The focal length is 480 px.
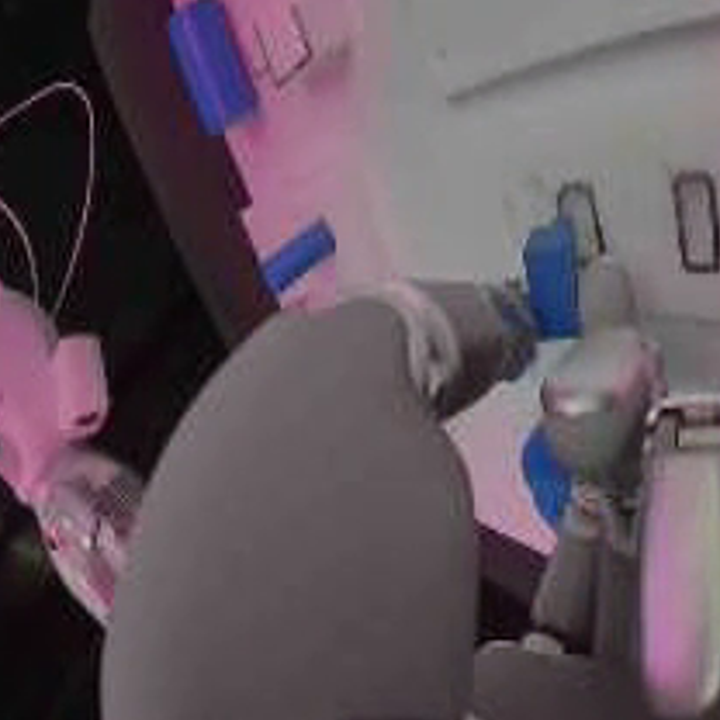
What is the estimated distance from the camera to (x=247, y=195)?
1.117ft

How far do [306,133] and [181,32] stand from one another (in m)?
0.09

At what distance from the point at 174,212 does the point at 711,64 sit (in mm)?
529

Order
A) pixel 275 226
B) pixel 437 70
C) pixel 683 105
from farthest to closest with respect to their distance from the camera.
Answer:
pixel 275 226
pixel 437 70
pixel 683 105

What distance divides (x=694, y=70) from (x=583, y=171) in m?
0.04

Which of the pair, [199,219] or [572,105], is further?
[199,219]

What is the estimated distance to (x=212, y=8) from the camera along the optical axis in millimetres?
230

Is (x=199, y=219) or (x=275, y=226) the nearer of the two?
(x=275, y=226)

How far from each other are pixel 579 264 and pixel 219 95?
204 millimetres

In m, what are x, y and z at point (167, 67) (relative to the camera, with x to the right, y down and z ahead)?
(-0.168, -0.187, 0.355)

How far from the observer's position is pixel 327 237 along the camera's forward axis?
240 mm

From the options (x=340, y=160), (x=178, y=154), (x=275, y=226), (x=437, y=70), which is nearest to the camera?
(x=437, y=70)

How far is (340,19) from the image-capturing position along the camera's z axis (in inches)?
6.74

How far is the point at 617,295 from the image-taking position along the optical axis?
0.11 metres

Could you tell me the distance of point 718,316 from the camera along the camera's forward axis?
104 millimetres

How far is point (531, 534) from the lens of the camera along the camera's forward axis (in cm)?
26.8

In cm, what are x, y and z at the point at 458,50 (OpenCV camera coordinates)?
(2.7, -7.9, 13.4)

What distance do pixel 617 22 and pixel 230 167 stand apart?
11.77 inches

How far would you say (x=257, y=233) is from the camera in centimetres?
32.9

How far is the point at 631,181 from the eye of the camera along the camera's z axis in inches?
4.28

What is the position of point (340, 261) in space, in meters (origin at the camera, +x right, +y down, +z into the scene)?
(-0.011, -0.043, 0.260)

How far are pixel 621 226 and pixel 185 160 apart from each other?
0.40 metres
